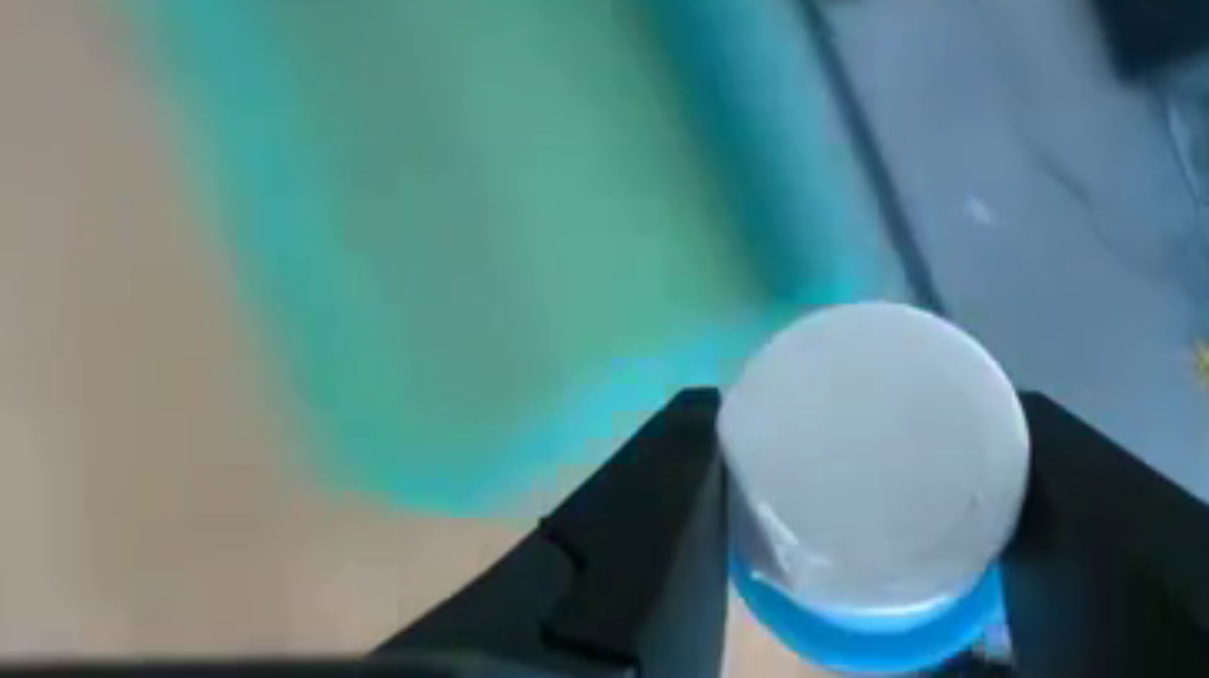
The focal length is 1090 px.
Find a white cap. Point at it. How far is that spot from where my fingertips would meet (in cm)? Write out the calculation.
Where the fingertips would meet: at (871, 440), depth ~ 10.9 cm
White cap: at (873, 412), depth ~ 9.0 cm
Forward = object depth - fingertip depth = 9.0 - 10.9 = -1.9 cm
Right of the fingertips ~ -0.2 cm
Down from the fingertips ~ -0.5 cm
Total distance = sqrt(forward**2 + right**2 + down**2) = sqrt((-1.9)**2 + (-0.2)**2 + (-0.5)**2) = 2.0 cm
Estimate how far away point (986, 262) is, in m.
2.074
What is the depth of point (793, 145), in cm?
38.3
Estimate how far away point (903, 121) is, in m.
1.980
